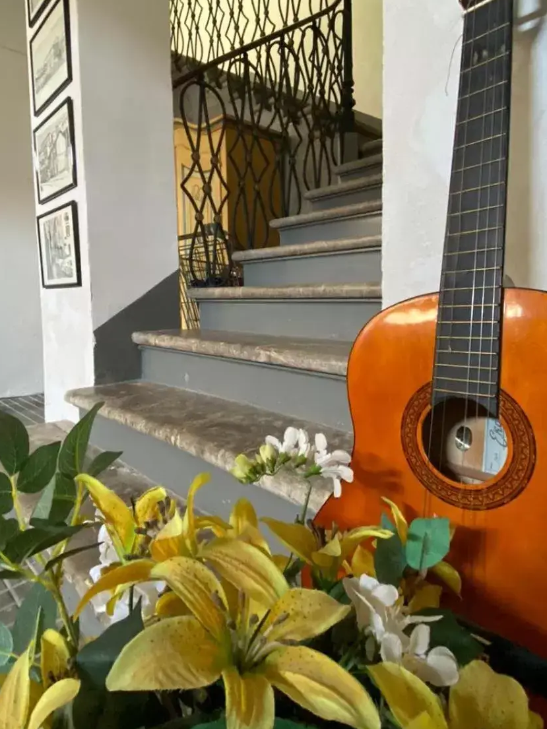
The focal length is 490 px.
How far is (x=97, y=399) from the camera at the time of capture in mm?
1460

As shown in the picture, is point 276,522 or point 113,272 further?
point 113,272

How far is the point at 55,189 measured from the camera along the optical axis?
1709mm

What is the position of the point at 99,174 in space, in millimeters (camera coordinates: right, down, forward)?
(-577, -629, 1534)

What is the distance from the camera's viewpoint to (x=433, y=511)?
24.1 inches

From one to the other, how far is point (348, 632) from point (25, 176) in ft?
12.4

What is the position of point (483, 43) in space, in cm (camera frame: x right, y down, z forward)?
(29, -44, 65)

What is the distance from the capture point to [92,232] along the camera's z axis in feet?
5.09

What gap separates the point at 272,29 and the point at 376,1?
942 millimetres

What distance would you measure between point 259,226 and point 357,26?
2171mm

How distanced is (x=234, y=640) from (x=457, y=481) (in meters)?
0.46

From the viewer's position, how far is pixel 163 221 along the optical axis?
170cm

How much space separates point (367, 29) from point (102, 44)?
338cm

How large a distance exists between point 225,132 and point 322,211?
1445mm

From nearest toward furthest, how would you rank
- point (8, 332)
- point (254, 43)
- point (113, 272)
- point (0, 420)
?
point (0, 420), point (113, 272), point (254, 43), point (8, 332)

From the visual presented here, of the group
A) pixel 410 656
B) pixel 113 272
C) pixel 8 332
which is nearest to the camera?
pixel 410 656

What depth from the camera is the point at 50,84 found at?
5.51 feet

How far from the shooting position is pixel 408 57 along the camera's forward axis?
828 millimetres

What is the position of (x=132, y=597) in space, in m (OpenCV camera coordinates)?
(-0.09, 0.15, 0.32)

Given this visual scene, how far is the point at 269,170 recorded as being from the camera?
3478 millimetres

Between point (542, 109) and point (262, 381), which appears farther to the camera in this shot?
point (262, 381)

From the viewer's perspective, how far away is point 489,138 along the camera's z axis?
2.10ft

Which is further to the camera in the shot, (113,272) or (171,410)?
(113,272)
